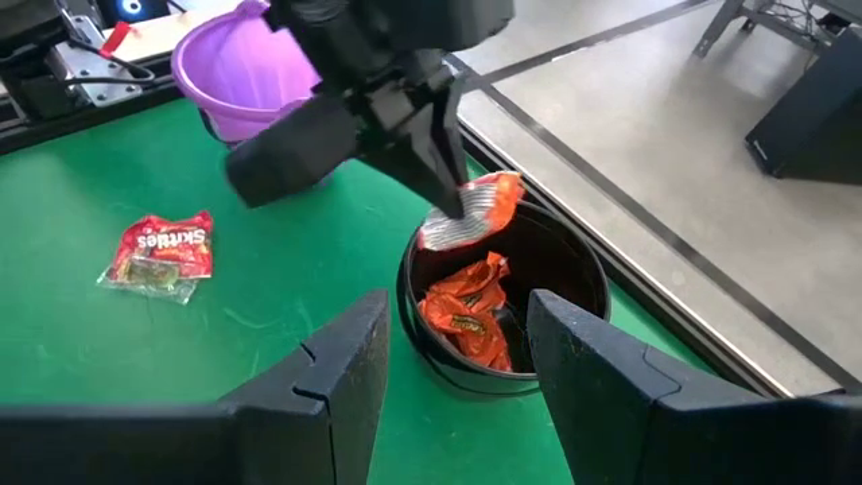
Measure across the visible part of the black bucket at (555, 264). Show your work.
Actual size ≈ 14.9 cm
Edges: (406, 332), (604, 274)
Size in the image = √((604 - 406)² + (332 - 274)²) = 206 px
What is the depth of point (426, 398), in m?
0.364
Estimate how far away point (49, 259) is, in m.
0.391
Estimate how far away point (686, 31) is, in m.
2.645
